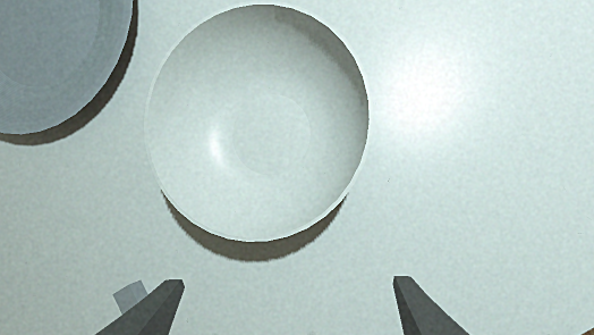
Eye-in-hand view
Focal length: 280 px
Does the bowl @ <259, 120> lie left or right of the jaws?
The bowl @ <259, 120> lies to the gripper's left.
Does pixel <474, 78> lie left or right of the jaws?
Pixel <474, 78> lies to the gripper's right.
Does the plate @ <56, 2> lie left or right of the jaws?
The plate @ <56, 2> lies to the gripper's left.
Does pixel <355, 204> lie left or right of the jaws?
Pixel <355, 204> lies to the gripper's right.
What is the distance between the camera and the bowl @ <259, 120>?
The range from the camera to the bowl @ <259, 120> is 26.0 centimetres.
